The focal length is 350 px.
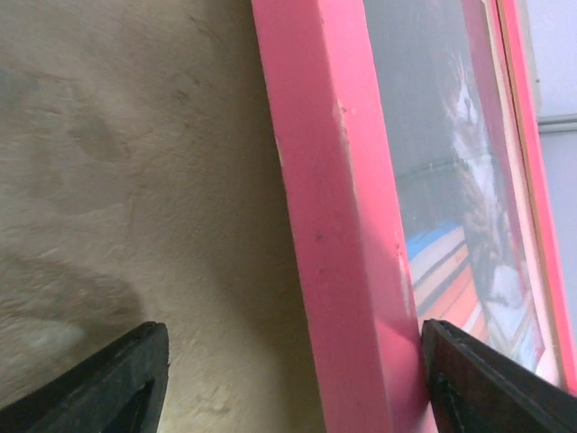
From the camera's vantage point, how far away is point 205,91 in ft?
0.366

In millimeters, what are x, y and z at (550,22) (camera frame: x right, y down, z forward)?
(399, -299, 535)

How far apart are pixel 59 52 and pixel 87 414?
0.078 m

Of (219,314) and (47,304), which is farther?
(219,314)

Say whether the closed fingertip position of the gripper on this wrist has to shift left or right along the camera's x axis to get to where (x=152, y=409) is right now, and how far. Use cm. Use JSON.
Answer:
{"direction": "left", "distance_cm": 3.6}

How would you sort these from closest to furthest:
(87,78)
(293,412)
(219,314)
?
(87,78) < (219,314) < (293,412)

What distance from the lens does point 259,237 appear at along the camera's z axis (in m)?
0.133

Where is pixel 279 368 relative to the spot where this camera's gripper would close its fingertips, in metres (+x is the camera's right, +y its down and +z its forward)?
(-0.005, 0.029, 0.052)

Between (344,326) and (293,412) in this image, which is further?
(293,412)

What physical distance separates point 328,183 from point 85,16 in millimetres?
72

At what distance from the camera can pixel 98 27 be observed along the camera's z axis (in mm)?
87

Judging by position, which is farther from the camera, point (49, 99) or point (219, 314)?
point (219, 314)

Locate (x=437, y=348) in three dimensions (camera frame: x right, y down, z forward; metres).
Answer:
(0.036, 0.032, 0.086)

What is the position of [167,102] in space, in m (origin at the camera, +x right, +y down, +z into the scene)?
(-0.036, -0.034, 0.102)

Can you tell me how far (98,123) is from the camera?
0.291 feet

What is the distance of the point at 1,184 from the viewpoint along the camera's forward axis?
0.075 m

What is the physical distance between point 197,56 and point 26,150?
2.19 inches

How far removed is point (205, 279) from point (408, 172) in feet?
0.483

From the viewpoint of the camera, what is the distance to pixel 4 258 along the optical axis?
7.6 cm

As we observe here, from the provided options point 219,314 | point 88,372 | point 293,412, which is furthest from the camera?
point 293,412

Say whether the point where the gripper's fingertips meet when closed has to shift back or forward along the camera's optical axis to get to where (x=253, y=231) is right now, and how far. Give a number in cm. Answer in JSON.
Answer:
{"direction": "forward", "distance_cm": 3.6}

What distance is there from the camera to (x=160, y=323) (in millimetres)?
96

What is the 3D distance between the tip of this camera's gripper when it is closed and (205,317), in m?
0.036

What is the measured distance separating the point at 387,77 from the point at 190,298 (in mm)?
155

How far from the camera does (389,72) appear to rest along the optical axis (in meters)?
0.194

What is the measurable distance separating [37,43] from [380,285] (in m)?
0.097

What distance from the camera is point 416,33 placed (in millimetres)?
220
